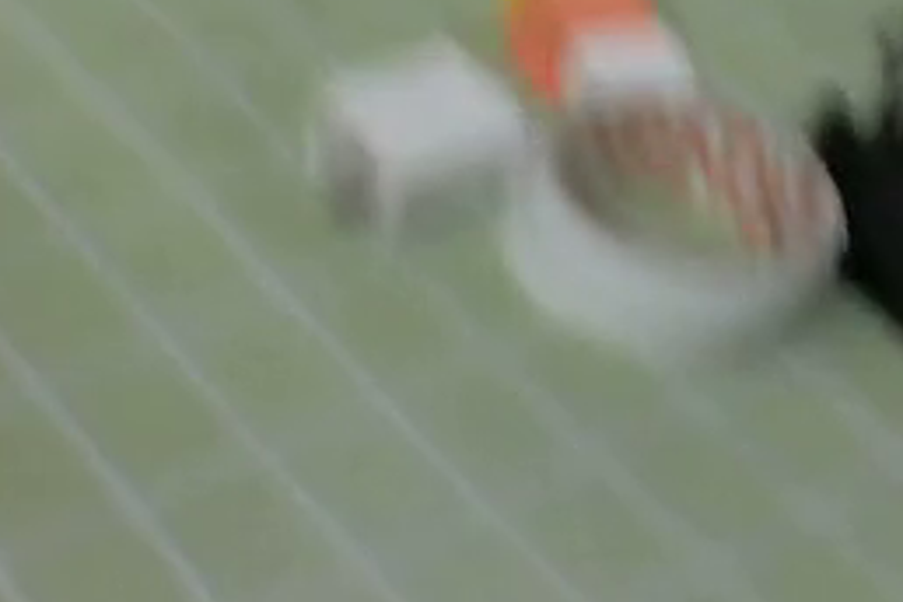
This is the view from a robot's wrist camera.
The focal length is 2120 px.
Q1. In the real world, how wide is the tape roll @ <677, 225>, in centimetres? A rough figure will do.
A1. 10 centimetres

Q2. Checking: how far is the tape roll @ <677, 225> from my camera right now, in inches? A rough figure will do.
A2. 26 inches

